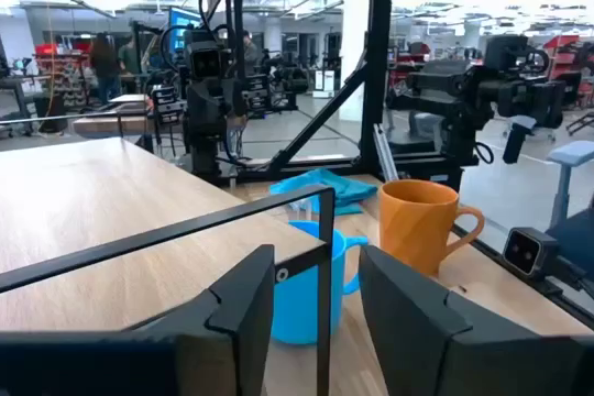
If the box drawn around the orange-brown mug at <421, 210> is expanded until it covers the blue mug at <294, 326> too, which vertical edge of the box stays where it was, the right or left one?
right
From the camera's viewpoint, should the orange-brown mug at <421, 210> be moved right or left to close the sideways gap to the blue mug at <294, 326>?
left
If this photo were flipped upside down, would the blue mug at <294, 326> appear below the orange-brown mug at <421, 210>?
no
